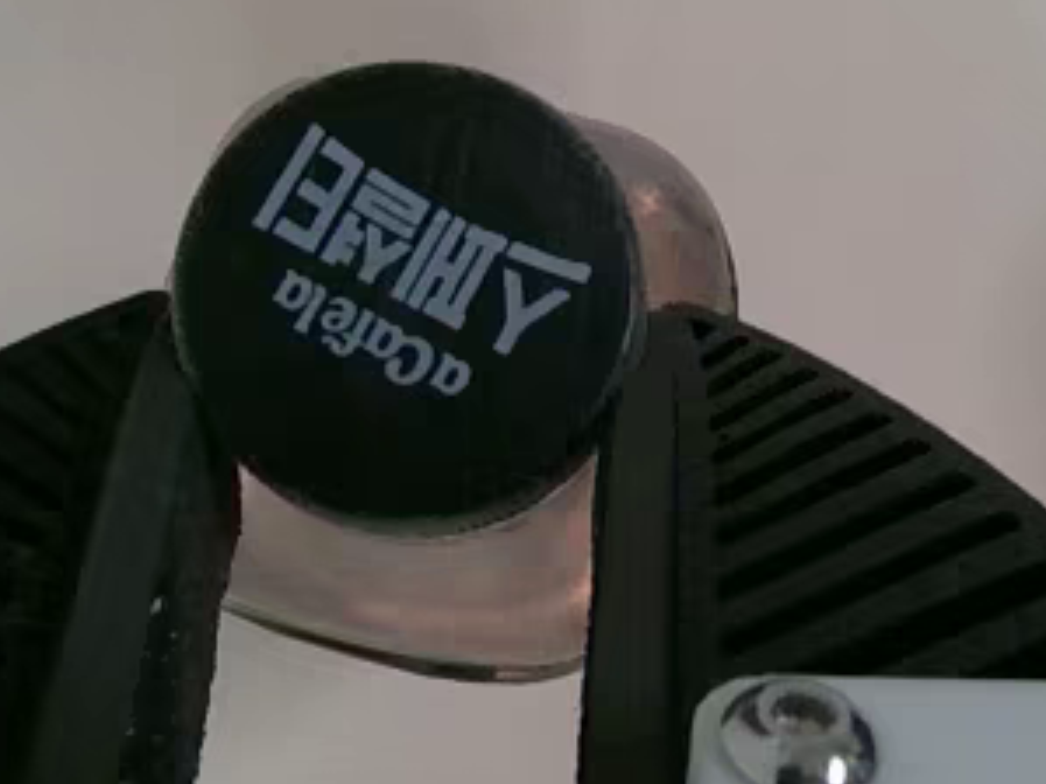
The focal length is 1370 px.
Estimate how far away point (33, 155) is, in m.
0.320
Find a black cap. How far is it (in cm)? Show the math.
Pixel: (407, 292)
Endpoints: (317, 510), (494, 79)
Span in pixels = sqrt((494 - 317)**2 + (510 - 79)**2) = 466 px
Physical span ~ 3.8 cm
Depth = focal length * physical span / span in pixels = 1370 * 3.8 / 466 = 11.2 cm
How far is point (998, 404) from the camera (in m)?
0.304
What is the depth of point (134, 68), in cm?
32.6
